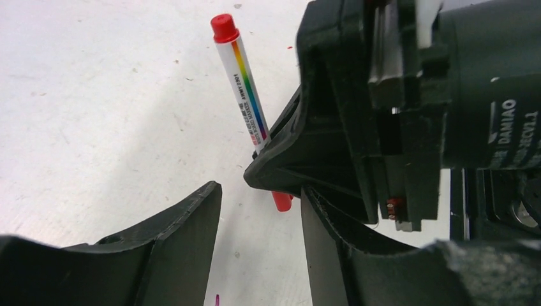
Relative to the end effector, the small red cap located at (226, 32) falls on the left.
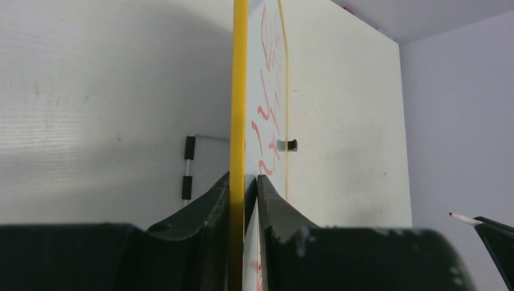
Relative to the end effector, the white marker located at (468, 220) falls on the right.
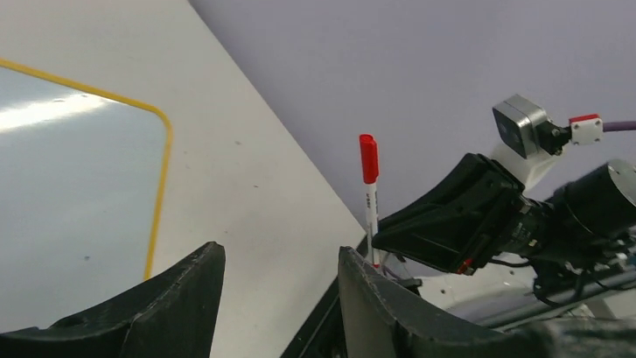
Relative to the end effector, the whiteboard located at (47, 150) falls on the left.
